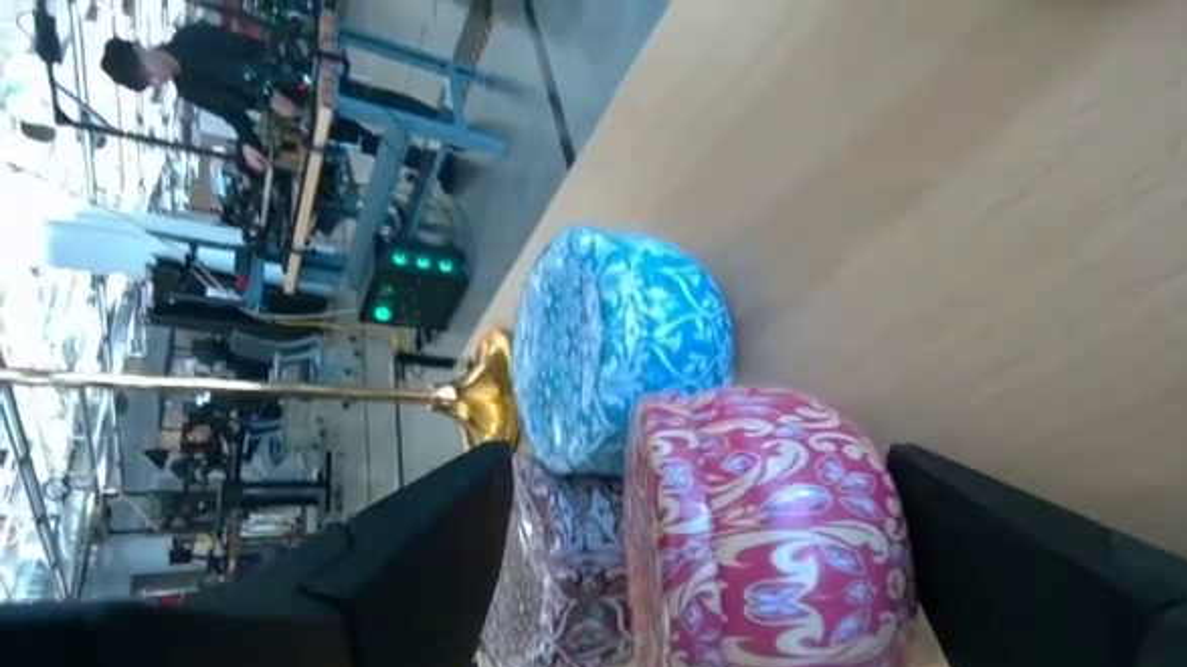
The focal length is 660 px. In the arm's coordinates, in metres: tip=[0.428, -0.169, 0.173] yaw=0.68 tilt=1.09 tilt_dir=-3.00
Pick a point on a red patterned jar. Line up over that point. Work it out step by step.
Red patterned jar: pixel (765, 544)
Going straight down, the gripper lands at: (708, 471)
Gap right in the image ≈ 0.022 m
Gap up in the image ≈ -0.008 m
Image right, in the arm's axes = (cos(yaw), sin(yaw)) = (cos(0.68), sin(0.68)) = (0.778, 0.629)
Image up, in the arm's axes = (-sin(yaw), cos(yaw)) = (-0.629, 0.778)
Move = gap right · image right + gap up · image up = 0.022 · (0.778, 0.629) + (-0.008) · (-0.629, 0.778) = (0.022, 0.008) m
New position = tip + move = (0.428, -0.169) + (0.022, 0.008) = (0.450, -0.161) m
Distance to move = √(0.022² + 0.008²) = 0.023 m
Lined up to begin with (within 0.02 m)? 0.023 ≥ 0.02, so no
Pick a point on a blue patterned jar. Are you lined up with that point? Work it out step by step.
Blue patterned jar: pixel (613, 338)
Going straight down, the gripper lands at: (708, 471)
Gap right in the image ≈ -0.035 m
Gap up in the image ≈ 0.027 m
Image right, in the arm's axes = (cos(yaw), sin(yaw)) = (cos(0.68), sin(0.68)) = (0.778, 0.629)
Image up, in the arm's axes = (-sin(yaw), cos(yaw)) = (-0.629, 0.778)
Move = gap right · image right + gap up · image up = -0.035 · (0.778, 0.629) + 0.027 · (-0.629, 0.778) = (-0.044, -0.001) m
New position = tip + move = (0.428, -0.169) + (-0.044, -0.001) = (0.384, -0.170) m
Distance to move = √((-0.044)² + (-0.001)²) = 0.044 m
Lined up (within 0.02 m)? 0.044 ≥ 0.02, so no
